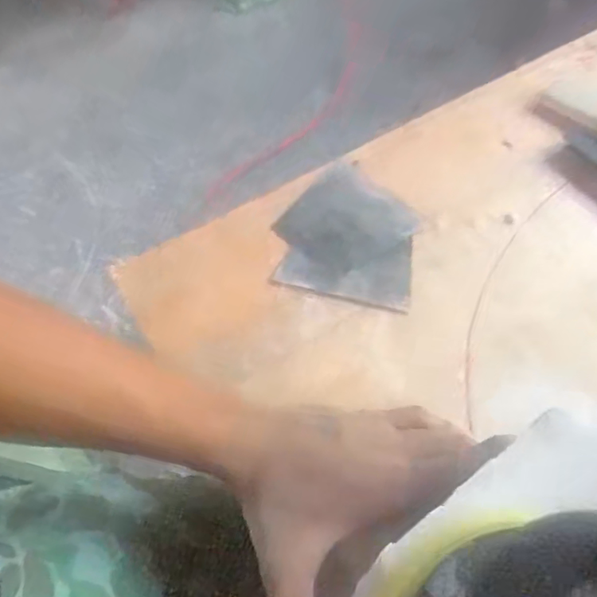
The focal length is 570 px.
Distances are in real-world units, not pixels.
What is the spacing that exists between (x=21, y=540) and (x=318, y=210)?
0.309 metres

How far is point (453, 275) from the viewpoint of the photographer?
1.452ft

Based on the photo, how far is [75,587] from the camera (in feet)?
1.017

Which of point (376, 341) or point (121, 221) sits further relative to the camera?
point (121, 221)

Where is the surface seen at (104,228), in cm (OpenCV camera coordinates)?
(-60.7, -22.1, 178.7)

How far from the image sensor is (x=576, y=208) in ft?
1.564

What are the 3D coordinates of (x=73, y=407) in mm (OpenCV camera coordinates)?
(-113, 55, 285)

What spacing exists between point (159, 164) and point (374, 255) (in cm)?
144.0

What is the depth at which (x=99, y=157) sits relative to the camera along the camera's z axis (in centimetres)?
181.5

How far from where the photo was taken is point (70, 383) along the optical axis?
0.283 m

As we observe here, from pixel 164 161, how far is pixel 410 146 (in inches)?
53.48

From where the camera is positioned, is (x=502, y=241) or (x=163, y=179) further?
(x=163, y=179)

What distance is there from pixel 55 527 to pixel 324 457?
16.7cm

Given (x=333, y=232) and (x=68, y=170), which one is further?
(x=68, y=170)

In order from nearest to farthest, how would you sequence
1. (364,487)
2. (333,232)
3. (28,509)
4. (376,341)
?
(364,487) → (28,509) → (376,341) → (333,232)

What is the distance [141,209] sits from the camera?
1.737 metres

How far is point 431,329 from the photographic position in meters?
0.420

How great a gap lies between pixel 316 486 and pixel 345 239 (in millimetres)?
208

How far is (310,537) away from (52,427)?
0.466 feet

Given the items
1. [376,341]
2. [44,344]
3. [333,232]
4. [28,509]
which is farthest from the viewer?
[333,232]

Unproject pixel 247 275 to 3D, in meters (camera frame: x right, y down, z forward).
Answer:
(-0.040, -0.018, 0.453)

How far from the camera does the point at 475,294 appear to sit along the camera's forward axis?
0.438m

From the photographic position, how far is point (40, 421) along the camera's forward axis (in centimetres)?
27.7
